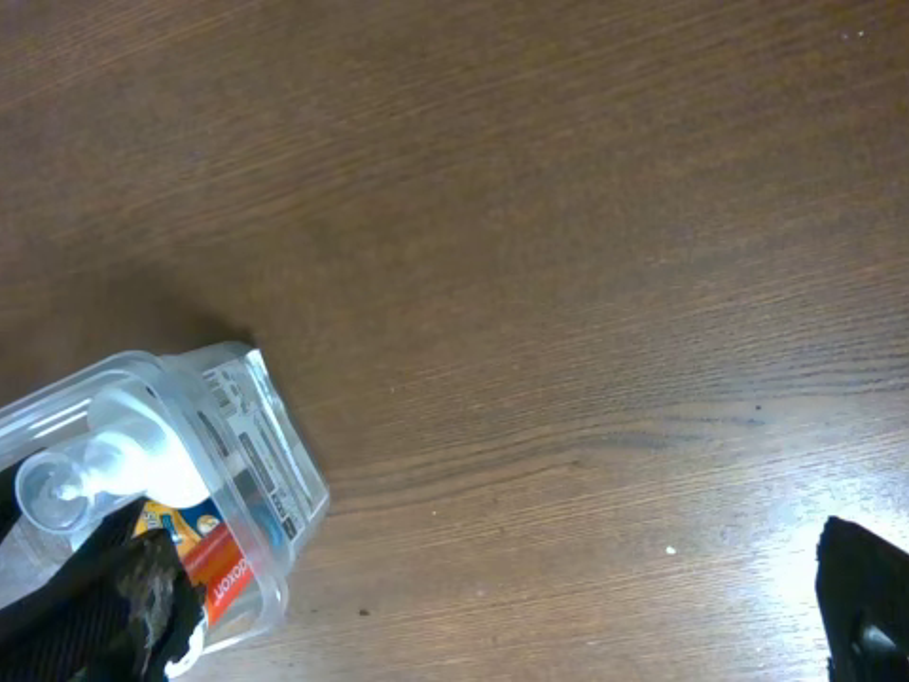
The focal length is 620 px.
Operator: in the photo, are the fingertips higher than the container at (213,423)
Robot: No.
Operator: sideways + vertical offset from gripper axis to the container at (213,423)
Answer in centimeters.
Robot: Go 11.4 cm left and 7.2 cm down.
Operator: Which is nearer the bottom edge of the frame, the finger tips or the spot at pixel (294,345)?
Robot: The finger tips are closer to the bottom edge than the spot at pixel (294,345).
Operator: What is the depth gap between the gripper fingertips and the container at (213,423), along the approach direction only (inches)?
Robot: 6.0 in along the approach axis.
